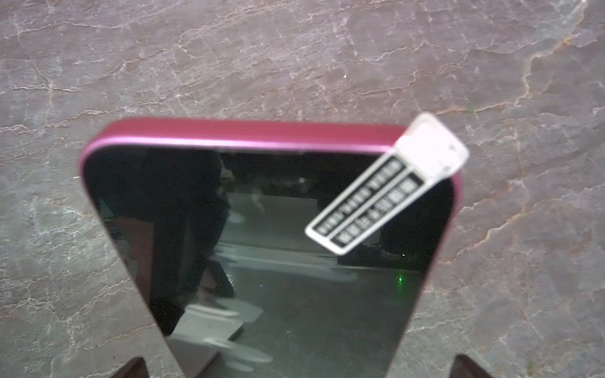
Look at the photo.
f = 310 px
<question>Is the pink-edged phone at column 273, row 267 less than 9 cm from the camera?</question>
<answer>Yes.</answer>
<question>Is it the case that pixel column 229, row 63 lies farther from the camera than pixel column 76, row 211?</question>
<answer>Yes.</answer>
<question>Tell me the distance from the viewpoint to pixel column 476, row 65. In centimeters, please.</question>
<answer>27.3 cm.</answer>
